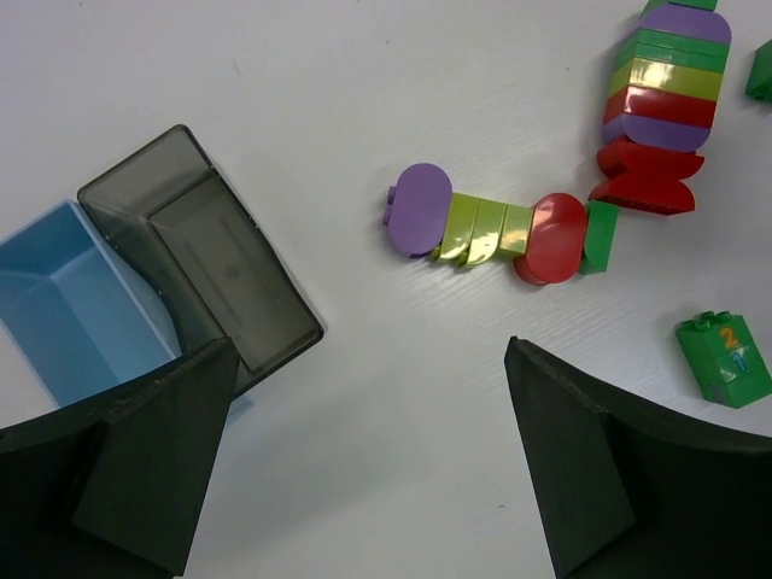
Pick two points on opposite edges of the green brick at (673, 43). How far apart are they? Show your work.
True size ≈ 6.7 cm
Edges: (626, 40), (729, 47)
Size in the image = √((729 − 626)² + (47 − 40)²) = 103 px
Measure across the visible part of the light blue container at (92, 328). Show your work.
True size ≈ 7.7 cm
Edges: (20, 346), (133, 270)
Size in the image = √((133 − 20)² + (346 − 270)²) = 136 px
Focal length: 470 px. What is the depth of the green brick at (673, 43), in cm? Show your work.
Depth = focal length × true size / size in the image = 470 × 6.7 / 103 = 30.6 cm
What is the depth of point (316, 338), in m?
0.35
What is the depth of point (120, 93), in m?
0.35
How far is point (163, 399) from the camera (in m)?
0.10
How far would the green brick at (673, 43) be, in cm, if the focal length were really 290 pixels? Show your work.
Depth = focal length × true size / size in the image = 290 × 6.7 / 103 = 18.9 cm
